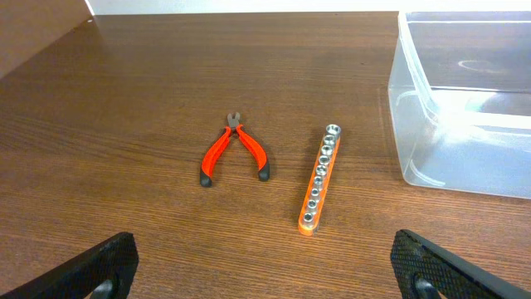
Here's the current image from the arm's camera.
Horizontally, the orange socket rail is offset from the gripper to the right.
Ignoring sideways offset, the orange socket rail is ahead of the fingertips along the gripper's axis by 139 mm.
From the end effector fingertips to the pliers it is 236 mm.
